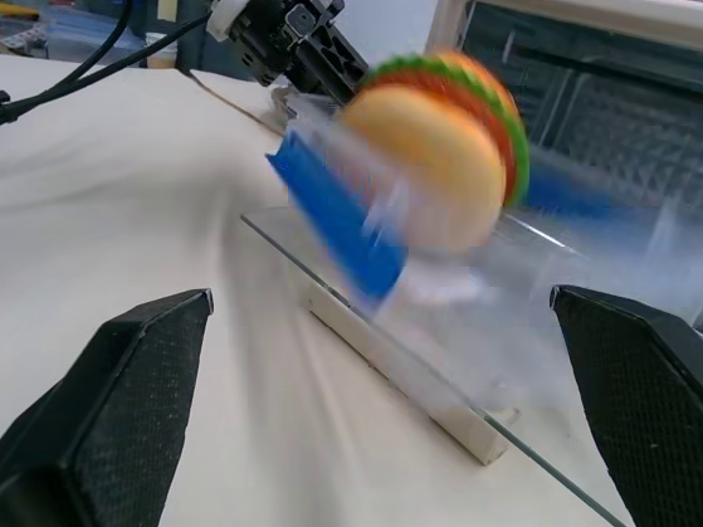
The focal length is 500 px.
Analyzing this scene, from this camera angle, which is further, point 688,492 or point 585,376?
point 585,376

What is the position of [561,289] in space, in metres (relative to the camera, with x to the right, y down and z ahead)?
(0.042, 0.005, 0.098)

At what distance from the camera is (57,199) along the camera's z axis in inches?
13.22

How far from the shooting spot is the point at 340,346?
25.8cm

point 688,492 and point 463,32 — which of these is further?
point 463,32

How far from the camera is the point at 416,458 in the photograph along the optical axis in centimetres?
20.5

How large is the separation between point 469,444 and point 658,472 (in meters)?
0.155

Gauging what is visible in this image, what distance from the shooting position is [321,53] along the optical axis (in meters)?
0.243

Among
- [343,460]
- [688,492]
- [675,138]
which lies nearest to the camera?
[688,492]

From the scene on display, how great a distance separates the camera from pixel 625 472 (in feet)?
0.241

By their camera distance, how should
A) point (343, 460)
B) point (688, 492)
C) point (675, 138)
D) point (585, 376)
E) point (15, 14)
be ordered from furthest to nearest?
point (15, 14)
point (675, 138)
point (343, 460)
point (585, 376)
point (688, 492)

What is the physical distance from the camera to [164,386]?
0.256 ft

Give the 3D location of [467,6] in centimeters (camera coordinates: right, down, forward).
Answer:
(8.0, -17.8, 33.9)

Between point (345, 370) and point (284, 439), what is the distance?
0.053 meters

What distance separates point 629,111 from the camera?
33.4 centimetres

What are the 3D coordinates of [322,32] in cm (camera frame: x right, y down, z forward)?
(-1.4, -11.4, 24.4)

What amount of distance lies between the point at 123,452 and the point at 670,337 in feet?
0.250

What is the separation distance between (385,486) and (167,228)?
0.223 meters

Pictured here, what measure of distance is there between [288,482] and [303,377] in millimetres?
58

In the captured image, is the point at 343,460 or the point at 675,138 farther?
the point at 675,138

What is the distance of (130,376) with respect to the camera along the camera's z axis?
0.067m

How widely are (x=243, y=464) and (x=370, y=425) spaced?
57 millimetres

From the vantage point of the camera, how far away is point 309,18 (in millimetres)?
244
